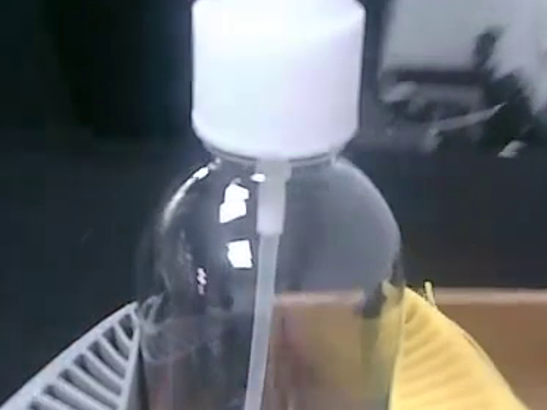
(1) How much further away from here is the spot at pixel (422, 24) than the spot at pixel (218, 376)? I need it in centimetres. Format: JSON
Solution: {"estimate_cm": 164.0}
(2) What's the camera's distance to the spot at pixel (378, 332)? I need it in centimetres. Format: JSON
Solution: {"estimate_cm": 10.0}
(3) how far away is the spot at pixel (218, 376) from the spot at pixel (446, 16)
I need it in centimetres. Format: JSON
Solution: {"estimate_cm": 174.4}
